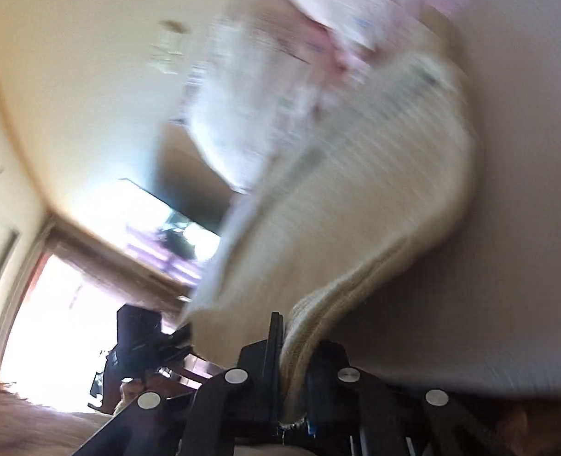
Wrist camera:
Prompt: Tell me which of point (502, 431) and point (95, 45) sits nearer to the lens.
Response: Point (502, 431).

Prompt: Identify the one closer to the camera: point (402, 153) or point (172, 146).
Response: Point (402, 153).

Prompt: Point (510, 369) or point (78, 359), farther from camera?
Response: Point (78, 359).

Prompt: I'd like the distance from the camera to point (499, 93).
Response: About 16.1 cm.

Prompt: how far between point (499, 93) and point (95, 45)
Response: About 120.4 cm.

